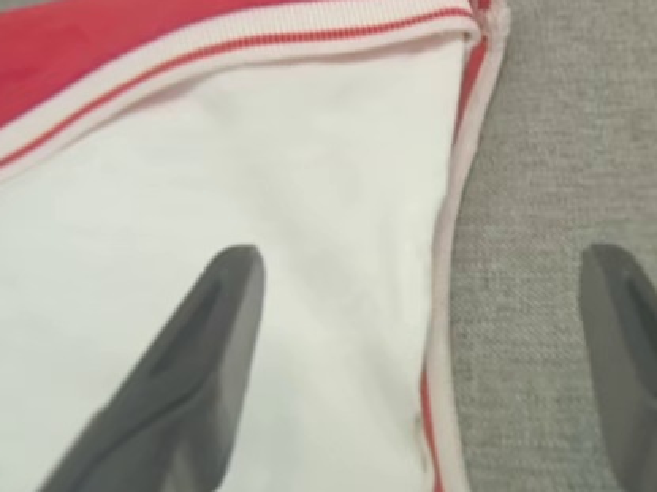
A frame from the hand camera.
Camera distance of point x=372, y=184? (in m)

0.138 m

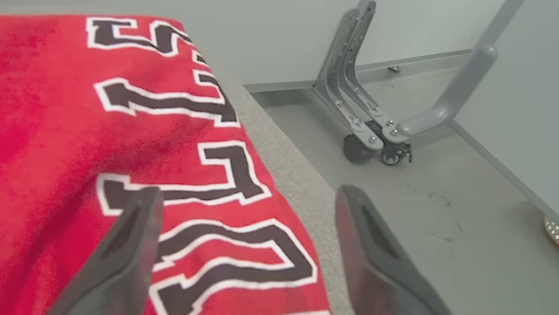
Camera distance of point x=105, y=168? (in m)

0.114 m

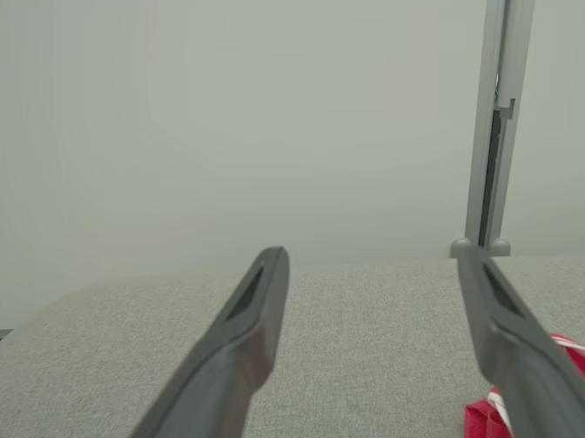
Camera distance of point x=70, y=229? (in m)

0.871 m

